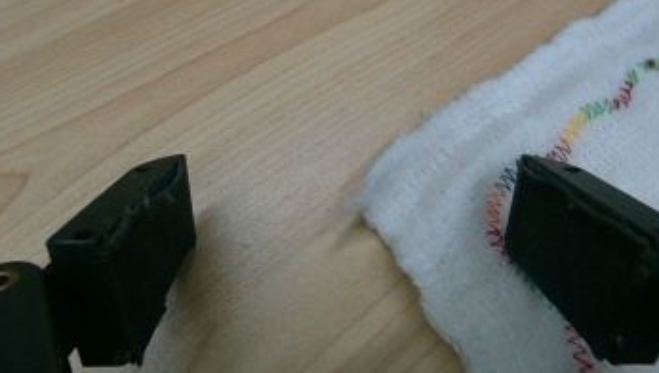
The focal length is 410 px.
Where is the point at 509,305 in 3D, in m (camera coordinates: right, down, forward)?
(0.042, 0.028, 0.096)

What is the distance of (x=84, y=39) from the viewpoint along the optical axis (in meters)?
0.127

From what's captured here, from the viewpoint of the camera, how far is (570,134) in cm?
11.8

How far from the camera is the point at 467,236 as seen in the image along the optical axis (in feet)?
0.339

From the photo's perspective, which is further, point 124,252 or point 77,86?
point 77,86

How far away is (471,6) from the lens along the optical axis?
0.457ft

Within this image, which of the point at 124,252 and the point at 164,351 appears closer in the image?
the point at 124,252

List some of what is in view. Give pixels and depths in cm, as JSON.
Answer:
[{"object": "bare wooden desk", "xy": [155, 77], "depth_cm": 12.1}, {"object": "cloth", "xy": [450, 238], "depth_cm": 10.3}]

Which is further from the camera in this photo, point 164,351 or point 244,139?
point 244,139

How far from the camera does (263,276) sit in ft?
0.318

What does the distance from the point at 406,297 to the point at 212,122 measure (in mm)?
70

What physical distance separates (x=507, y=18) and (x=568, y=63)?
0.025m

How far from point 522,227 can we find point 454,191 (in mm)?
24

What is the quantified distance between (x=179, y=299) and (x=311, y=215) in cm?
3.7

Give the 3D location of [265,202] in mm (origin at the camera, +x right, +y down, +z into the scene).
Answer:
(-16, 4, 105)

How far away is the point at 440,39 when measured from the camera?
0.435 ft

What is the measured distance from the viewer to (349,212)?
0.345 ft

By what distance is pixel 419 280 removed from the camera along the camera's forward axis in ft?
0.322
